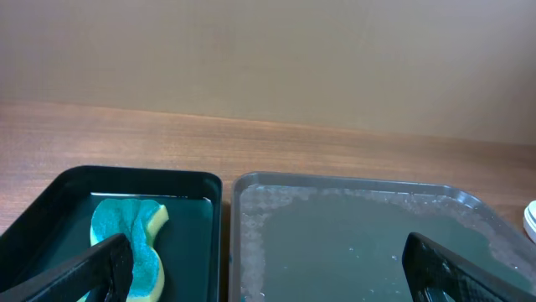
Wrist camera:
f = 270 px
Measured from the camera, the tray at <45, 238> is 275 millimetres away.
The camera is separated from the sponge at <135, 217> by 278 millimetres.
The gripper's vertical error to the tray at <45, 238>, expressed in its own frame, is 129 millimetres down.
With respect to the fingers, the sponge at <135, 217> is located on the left.
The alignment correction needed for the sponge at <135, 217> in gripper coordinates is 136 millimetres left and 111 millimetres down.
